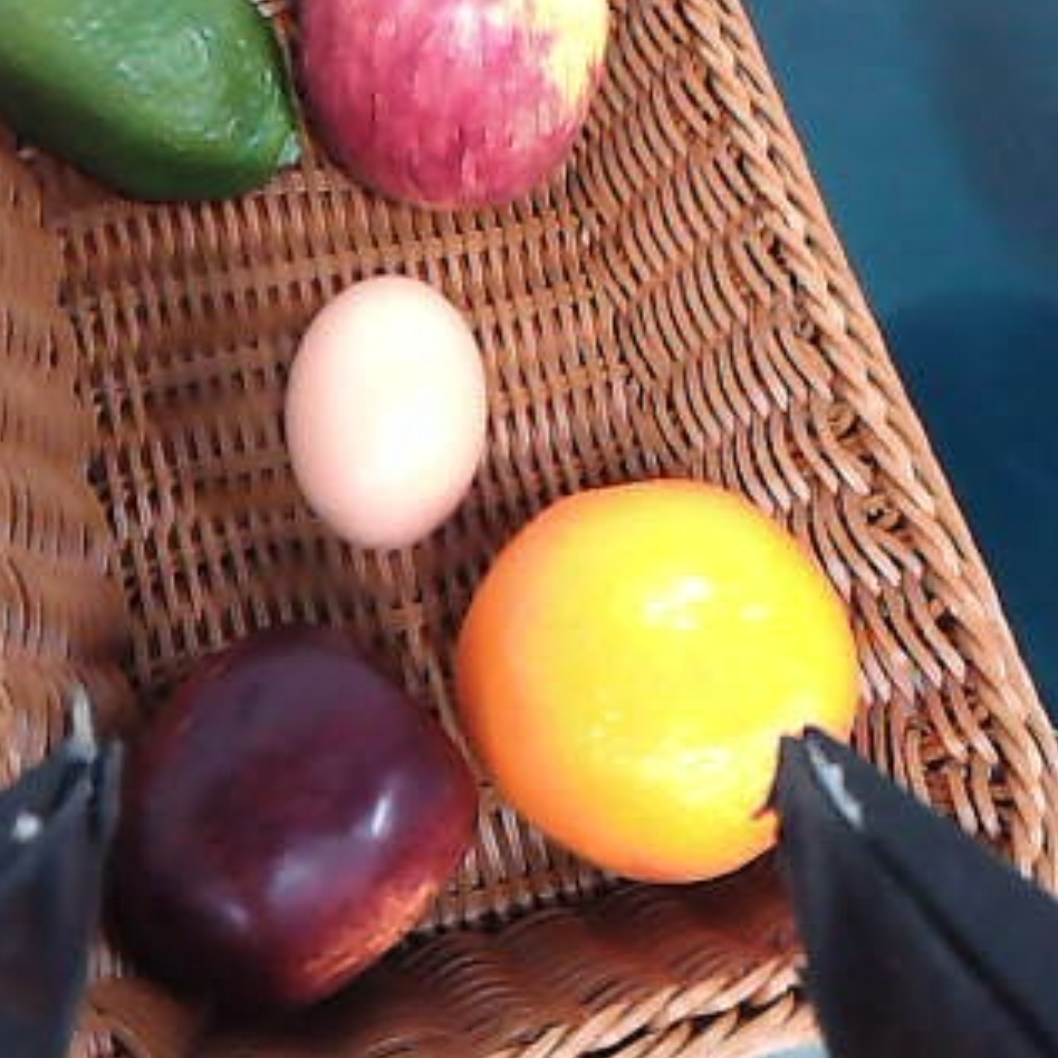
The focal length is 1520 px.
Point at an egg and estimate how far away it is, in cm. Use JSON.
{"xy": [386, 396], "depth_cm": 31.4}
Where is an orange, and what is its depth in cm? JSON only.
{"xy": [644, 647], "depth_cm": 27.8}
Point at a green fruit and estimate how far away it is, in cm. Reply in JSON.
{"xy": [108, 48], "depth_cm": 32.5}
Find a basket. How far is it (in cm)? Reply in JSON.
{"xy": [78, 346], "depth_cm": 35.3}
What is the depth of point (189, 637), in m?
0.329
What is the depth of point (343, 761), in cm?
26.3
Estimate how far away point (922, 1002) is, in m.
0.095
